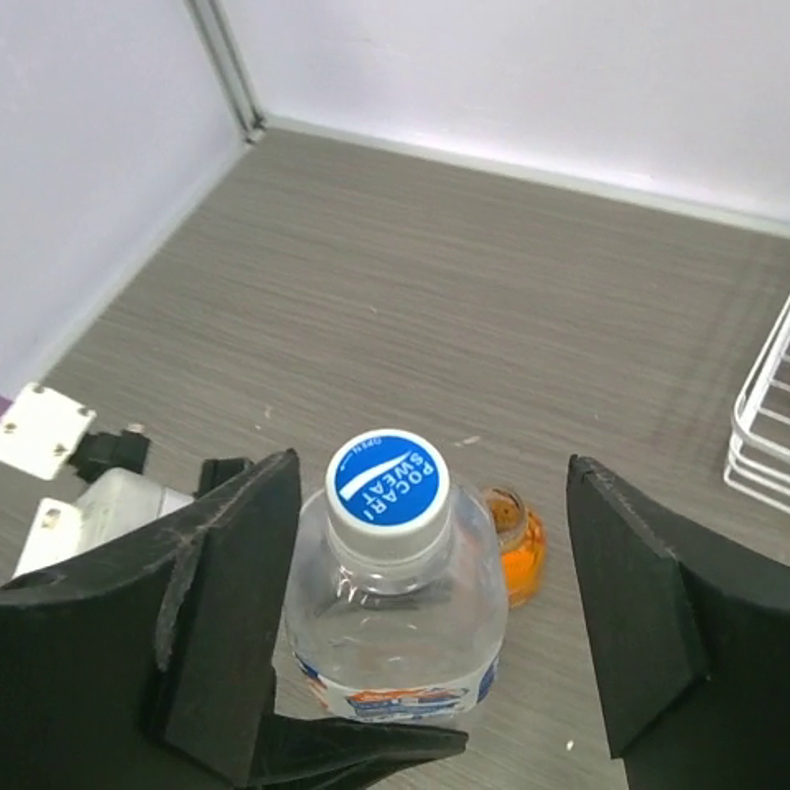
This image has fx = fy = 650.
the round blue-and-white cap at (x=385, y=478), width
Approx. 0.028 m.
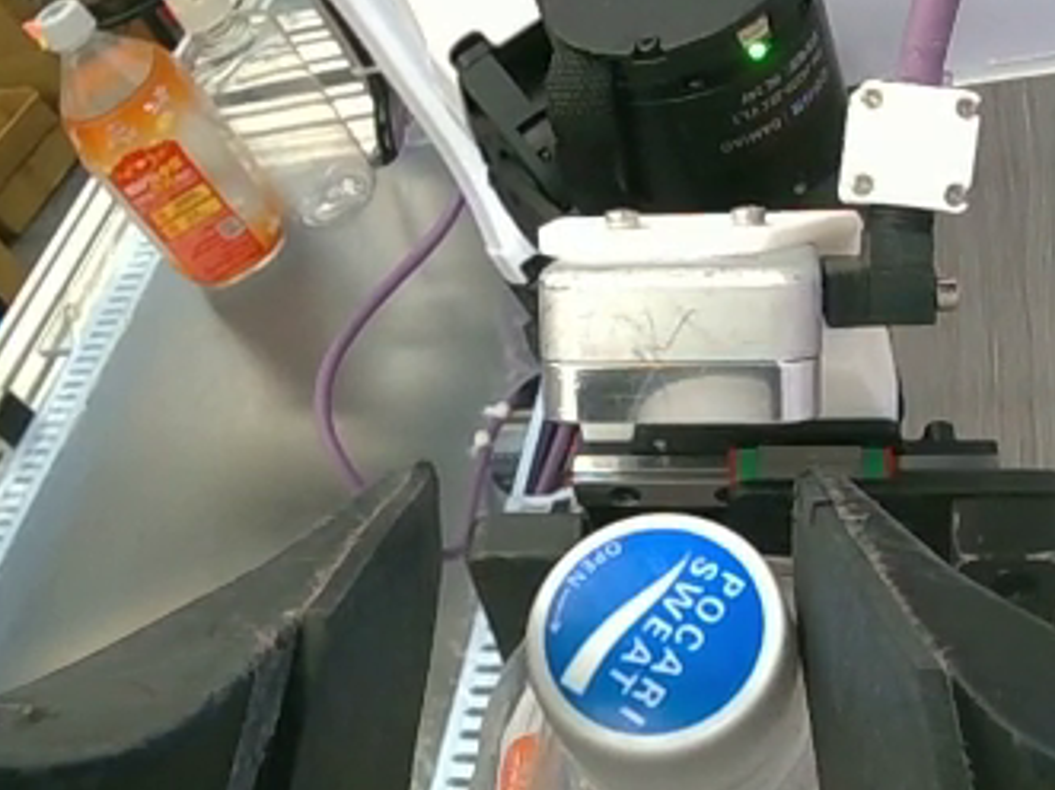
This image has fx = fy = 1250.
the squat orange bottle at (x=151, y=135), width
Approx. 0.080 m.
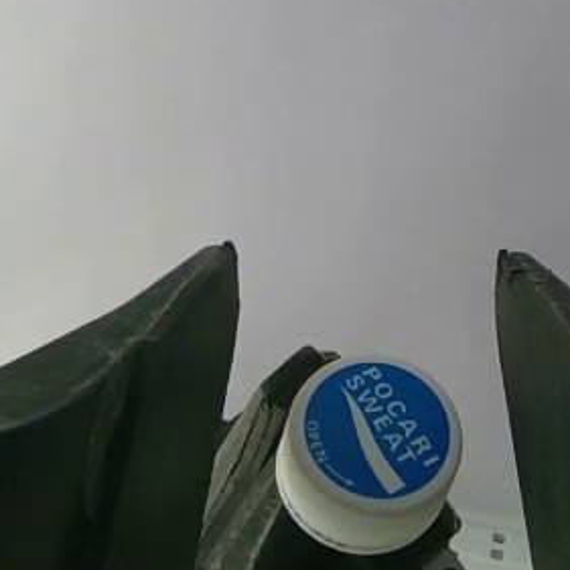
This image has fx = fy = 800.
the white cap at (x=370, y=447), width
Approx. 0.028 m.
